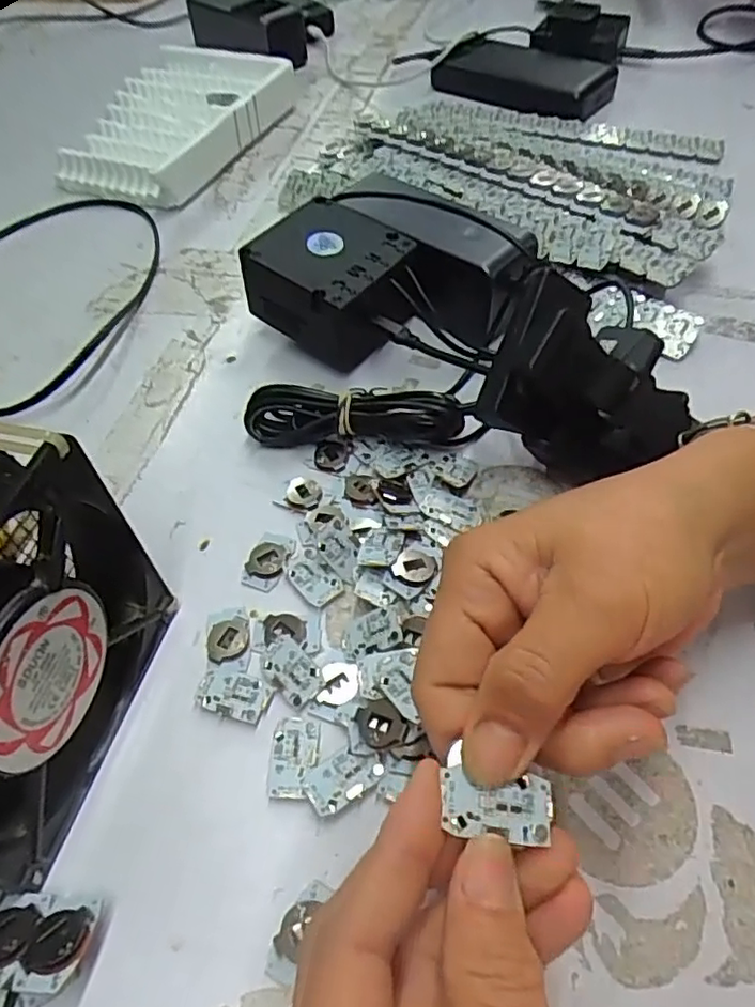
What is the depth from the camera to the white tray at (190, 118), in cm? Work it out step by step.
Edge pixels: (57, 185), (292, 65)
True span across the view: about 23.2 cm
Span in pixels = sqrt((292 - 57)^2 + (185 - 65)^2) = 264 px
Focal length: about 650 px
Depth = focal length * true span / span in pixels = 650 * 23.2 / 264 = 57.1 cm
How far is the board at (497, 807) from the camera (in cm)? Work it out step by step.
Edge pixels: (440, 801), (553, 814)
True span across the view: about 3.0 cm
Span in pixels = sqrt((553 - 440)^2 + (814 - 801)^2) = 114 px
Depth = focal length * true span / span in pixels = 650 * 3.0 / 114 = 17.1 cm
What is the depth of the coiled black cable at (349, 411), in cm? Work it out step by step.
Edge pixels: (244, 427), (487, 427)
True span across the view: about 12.6 cm
Span in pixels = 487 - 244 = 243 px
Depth = focal length * true span / span in pixels = 650 * 12.6 / 243 = 33.7 cm
